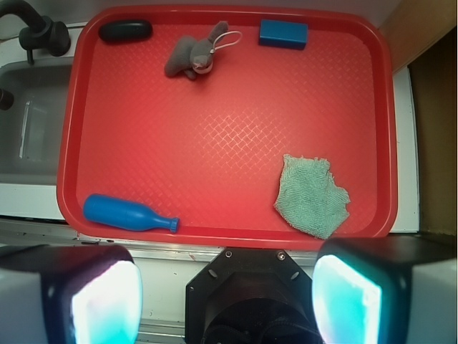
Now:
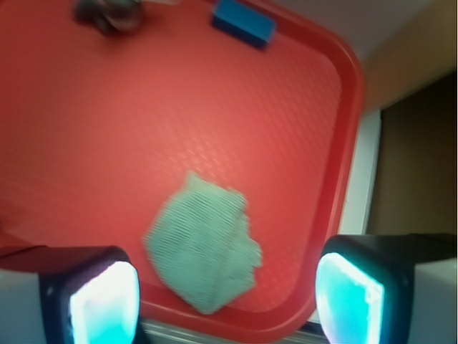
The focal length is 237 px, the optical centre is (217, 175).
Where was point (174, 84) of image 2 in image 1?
[252, 99]
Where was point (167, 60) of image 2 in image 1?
[241, 84]
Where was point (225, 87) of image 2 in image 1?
[287, 88]
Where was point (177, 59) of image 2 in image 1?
[248, 80]
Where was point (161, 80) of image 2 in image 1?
[242, 99]
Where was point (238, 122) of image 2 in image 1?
[304, 109]
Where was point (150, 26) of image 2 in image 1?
[221, 63]
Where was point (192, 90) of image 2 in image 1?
[266, 98]
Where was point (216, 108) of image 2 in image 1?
[286, 105]
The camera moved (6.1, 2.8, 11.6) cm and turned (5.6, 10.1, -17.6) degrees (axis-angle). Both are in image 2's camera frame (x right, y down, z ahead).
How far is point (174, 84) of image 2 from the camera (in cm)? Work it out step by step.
Same point in image 1: (252, 99)
Lens distortion: small
Corrected for the turn = (252, 99) rotated by (-5.6, -10.1, 17.6) degrees = (227, 132)
Disparity in x = 227 − 174 = 53 px
Pixels from centre = 227 − 217 = 10 px
Depth = (focal length × move right − pixels from centre × move ahead) ÷ disparity = (237 × 6.1 − 10 × 11.6) ÷ 53 = (1445.7 − 116) ÷ 53 = 1329.7 ÷ 53 = 25.1 cm
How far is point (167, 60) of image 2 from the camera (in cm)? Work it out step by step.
Same point in image 1: (241, 84)
Lens distortion: small
Corrected for the turn = (241, 84) rotated by (-5.6, -10.1, 17.6) degrees = (222, 115)
Disparity in x = 222 − 167 = 55 px
Pixels from centre = 222 − 217 = 5 px
Depth = (focal length × move right − pixels from centre × move ahead) ÷ disparity = (237 × 6.1 − 5 × 11.6) ÷ 55 = (1445.7 − 58) ÷ 55 = 1387.7 ÷ 55 = 25.2 cm
